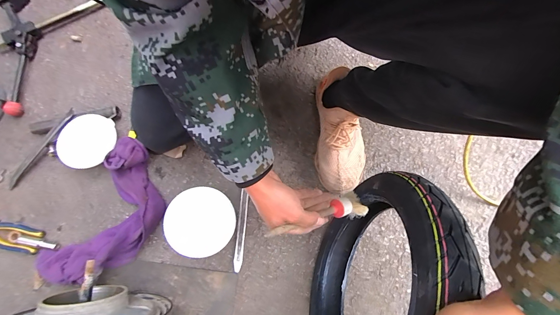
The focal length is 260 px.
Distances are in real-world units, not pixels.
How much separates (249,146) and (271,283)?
36.1cm

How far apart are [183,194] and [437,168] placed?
591 millimetres

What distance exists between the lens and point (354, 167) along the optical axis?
0.587 metres

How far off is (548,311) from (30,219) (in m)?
0.831

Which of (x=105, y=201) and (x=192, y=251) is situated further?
(x=105, y=201)

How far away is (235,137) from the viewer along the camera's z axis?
337 mm

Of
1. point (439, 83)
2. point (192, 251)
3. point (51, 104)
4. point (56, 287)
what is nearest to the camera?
point (439, 83)

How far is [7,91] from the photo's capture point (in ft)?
2.058

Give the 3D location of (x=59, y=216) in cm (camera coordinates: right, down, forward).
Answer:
(-49.4, 13.2, 58.5)

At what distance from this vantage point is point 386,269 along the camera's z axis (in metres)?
0.587

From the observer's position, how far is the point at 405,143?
654 mm

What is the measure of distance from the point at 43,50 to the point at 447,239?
95.4cm

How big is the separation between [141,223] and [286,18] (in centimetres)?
51.2

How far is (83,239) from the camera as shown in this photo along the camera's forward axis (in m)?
0.567

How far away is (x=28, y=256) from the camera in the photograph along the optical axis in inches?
21.86

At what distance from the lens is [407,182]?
0.366m

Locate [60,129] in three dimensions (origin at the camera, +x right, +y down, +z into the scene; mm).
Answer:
(-498, -63, 593)

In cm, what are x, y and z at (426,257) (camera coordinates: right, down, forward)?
(15.7, 10.7, 27.9)

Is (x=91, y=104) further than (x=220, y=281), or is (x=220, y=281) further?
(x=91, y=104)

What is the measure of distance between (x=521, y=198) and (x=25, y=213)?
2.774 feet

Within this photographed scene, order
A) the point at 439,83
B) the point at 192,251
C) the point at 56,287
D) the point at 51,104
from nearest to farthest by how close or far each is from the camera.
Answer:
the point at 439,83 → the point at 192,251 → the point at 56,287 → the point at 51,104

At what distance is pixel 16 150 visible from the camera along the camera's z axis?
622 millimetres

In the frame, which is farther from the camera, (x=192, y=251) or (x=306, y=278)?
(x=306, y=278)
